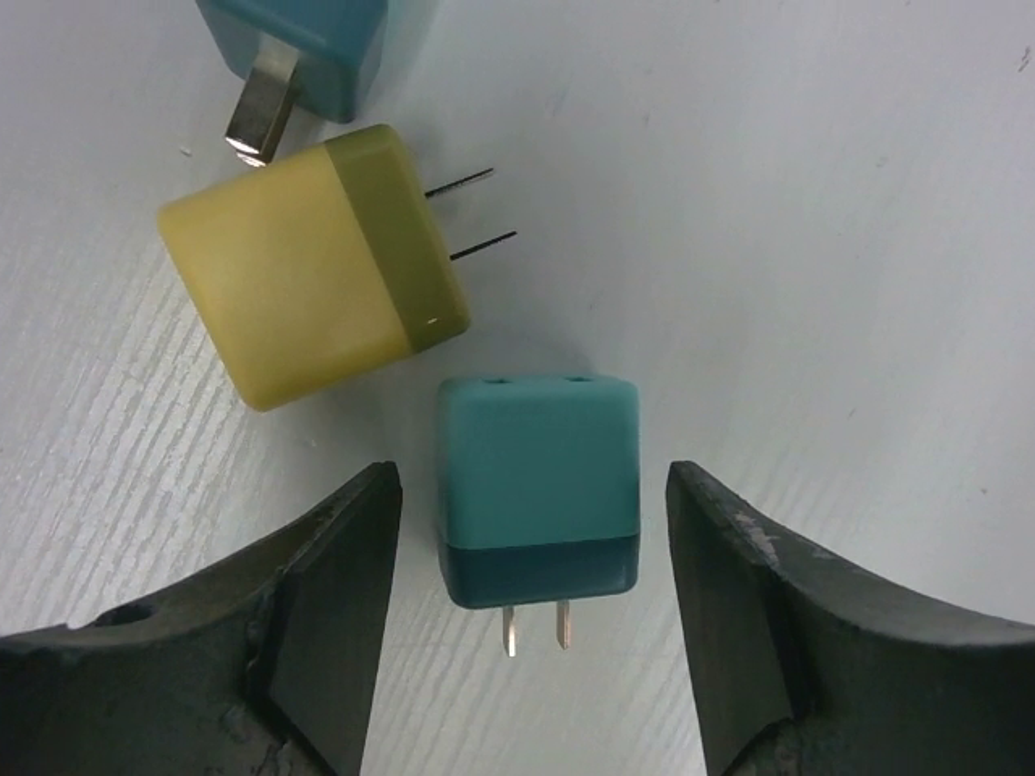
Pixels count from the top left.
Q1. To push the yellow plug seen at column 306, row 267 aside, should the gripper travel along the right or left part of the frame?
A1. left

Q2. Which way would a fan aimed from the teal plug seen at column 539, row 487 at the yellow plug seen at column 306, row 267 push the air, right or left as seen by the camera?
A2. left

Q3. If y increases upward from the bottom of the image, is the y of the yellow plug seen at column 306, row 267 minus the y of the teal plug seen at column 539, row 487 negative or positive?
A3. positive

